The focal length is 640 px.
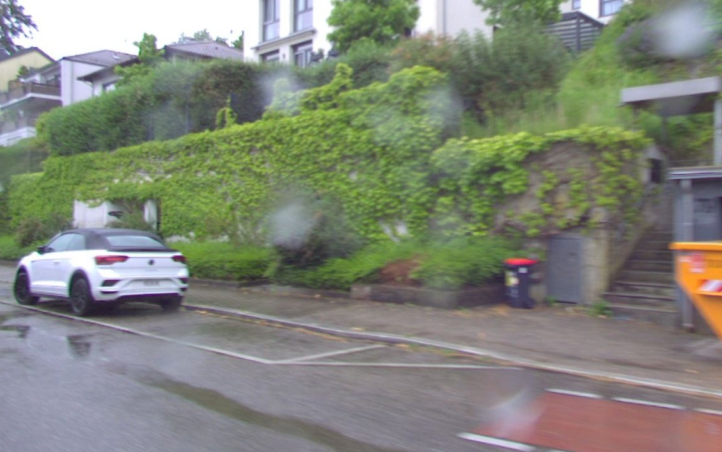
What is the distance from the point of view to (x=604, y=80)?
1605 centimetres

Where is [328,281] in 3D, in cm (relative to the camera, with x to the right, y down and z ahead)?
(-62, 109, 1314)

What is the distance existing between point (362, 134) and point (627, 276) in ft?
22.4

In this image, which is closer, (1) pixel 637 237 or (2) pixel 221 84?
(1) pixel 637 237

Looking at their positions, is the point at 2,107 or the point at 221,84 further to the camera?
the point at 2,107

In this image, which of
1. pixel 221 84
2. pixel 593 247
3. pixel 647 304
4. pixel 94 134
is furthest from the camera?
pixel 94 134

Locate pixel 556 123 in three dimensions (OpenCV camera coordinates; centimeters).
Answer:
(383, -195, 1208)

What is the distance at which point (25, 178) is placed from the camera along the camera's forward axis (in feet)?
104

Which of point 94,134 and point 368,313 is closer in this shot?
point 368,313

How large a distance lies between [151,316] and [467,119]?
7.18 metres

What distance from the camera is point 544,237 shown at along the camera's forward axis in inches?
454

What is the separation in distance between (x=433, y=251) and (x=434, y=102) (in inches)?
135

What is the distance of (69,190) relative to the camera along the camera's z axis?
2795cm

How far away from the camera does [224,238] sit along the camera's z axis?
19398mm

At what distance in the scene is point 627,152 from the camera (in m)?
10.9

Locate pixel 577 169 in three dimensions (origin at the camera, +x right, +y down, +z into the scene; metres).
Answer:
(3.90, -0.98, 11.09)

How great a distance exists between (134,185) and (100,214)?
9.92ft

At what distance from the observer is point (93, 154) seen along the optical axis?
86.7 feet

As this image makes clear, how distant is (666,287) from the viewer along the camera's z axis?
1019 centimetres

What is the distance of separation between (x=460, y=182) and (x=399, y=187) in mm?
1526

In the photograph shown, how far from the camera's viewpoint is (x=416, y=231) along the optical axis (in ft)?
45.0

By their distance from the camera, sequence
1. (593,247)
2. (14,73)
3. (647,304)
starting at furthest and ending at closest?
(14,73)
(593,247)
(647,304)

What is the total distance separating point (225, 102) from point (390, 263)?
10.4m
